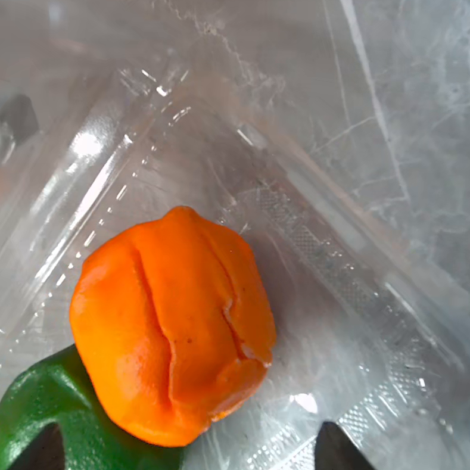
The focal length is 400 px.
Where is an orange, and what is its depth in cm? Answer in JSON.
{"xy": [171, 318], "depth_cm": 12.4}
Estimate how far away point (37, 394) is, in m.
0.148
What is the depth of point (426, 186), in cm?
13.7
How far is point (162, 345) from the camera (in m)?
0.122
